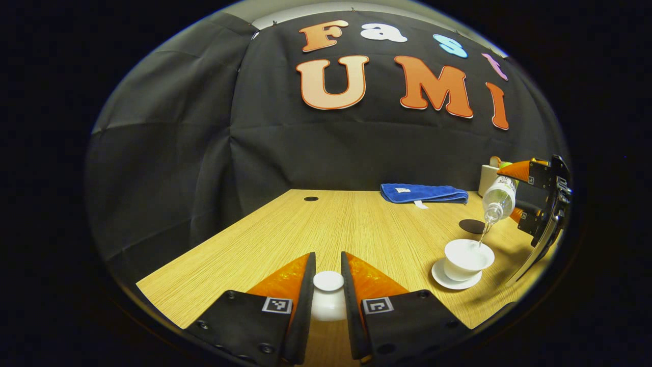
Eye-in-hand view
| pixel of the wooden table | 316,229 |
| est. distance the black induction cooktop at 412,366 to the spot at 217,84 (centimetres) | Can't see any black induction cooktop |
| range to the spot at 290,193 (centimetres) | 71.1 |
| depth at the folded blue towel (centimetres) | 55.8 |
